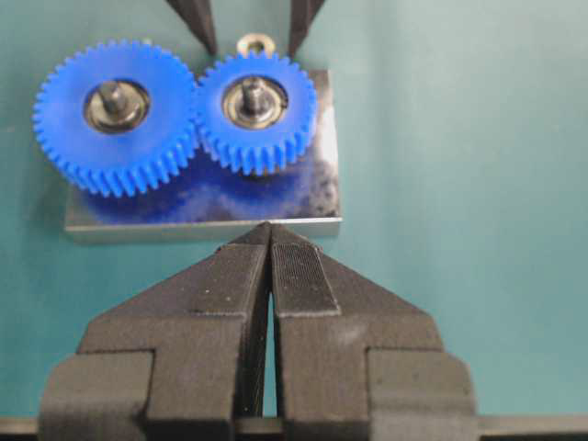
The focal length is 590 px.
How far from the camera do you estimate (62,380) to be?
0.245ft

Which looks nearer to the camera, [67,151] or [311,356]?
[311,356]

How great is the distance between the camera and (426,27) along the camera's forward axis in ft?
1.294

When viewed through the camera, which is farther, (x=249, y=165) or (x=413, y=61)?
(x=413, y=61)

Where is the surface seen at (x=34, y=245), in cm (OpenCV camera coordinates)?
(-14.3, 1.7, 33.5)

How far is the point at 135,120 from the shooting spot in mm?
293

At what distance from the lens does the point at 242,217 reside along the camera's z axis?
0.318m

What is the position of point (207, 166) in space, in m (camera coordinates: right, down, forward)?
(-0.043, -0.028, 0.331)

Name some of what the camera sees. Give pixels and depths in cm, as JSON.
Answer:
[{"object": "blue gear", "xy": [116, 114], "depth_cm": 29.1}, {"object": "blue gears", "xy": [258, 110], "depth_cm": 28.9}]

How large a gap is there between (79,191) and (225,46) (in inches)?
5.54

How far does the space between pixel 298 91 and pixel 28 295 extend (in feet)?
0.608

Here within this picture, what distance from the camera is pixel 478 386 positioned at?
11.78 inches

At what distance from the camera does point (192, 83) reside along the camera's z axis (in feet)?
0.987

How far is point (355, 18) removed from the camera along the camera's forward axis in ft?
1.306

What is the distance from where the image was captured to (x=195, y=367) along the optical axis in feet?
0.251

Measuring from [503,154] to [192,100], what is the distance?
189mm

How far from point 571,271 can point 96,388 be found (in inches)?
12.17

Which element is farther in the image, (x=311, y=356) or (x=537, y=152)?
(x=537, y=152)
